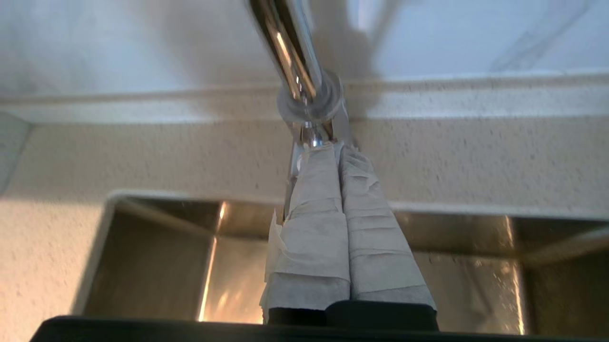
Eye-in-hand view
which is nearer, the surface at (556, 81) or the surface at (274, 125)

The surface at (556, 81)

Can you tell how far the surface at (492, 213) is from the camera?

About 0.256m

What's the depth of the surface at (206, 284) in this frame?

About 0.479m

